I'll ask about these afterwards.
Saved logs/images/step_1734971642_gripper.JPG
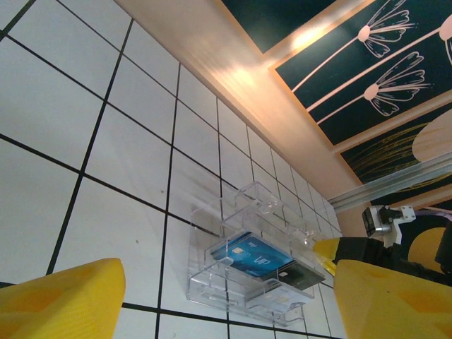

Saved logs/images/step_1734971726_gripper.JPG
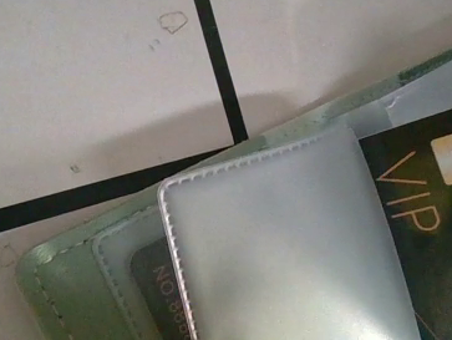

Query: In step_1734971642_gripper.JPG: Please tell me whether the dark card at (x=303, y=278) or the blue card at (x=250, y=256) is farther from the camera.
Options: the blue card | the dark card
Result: the dark card
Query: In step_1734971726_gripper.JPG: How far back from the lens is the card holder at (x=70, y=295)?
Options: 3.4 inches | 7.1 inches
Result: 3.4 inches
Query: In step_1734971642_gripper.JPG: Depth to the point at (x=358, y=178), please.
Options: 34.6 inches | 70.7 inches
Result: 34.6 inches
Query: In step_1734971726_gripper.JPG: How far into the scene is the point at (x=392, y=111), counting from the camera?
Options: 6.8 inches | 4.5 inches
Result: 4.5 inches
